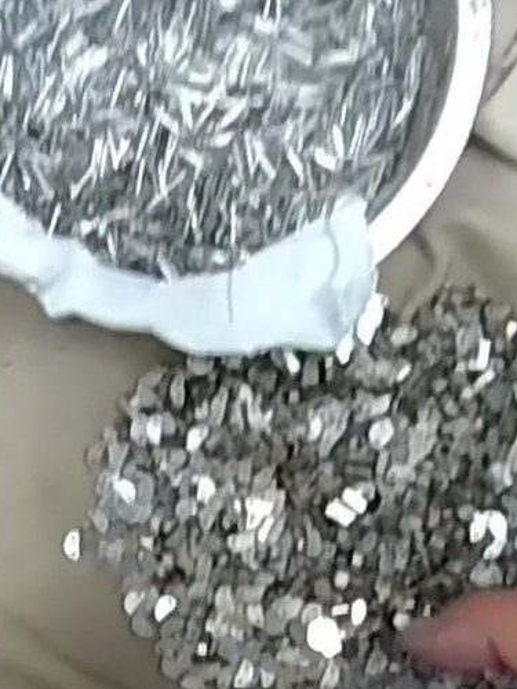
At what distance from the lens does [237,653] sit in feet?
0.785

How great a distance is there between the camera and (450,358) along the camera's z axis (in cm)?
24.5

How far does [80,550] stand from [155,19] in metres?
0.121

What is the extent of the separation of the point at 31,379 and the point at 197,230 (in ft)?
0.166

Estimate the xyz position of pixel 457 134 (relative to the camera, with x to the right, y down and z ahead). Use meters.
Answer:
(0.040, -0.043, 0.232)

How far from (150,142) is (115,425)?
6.4 cm

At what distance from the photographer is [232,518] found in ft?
0.769

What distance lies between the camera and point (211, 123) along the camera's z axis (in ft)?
0.792

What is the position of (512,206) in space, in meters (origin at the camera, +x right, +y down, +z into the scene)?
(0.055, -0.029, 0.243)

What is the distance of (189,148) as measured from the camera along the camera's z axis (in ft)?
0.789

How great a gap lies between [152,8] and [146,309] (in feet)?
0.233

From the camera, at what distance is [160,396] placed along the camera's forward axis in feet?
0.779

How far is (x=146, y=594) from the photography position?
23.6cm

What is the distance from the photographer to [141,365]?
0.781 ft

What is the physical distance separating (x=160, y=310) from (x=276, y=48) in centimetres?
6.8

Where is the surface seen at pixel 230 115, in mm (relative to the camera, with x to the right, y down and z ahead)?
(-7, -51, 242)

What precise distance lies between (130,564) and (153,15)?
124 millimetres

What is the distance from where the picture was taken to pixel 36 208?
230 mm
